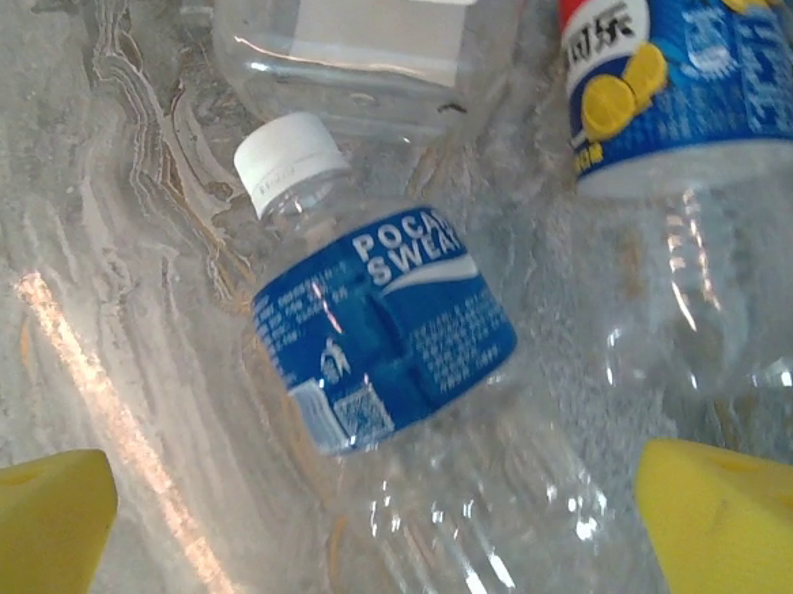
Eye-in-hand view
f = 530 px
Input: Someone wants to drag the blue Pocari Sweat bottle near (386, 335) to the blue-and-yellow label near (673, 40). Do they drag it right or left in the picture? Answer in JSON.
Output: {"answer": "right"}
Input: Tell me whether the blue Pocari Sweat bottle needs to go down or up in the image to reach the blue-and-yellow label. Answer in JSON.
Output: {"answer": "up"}
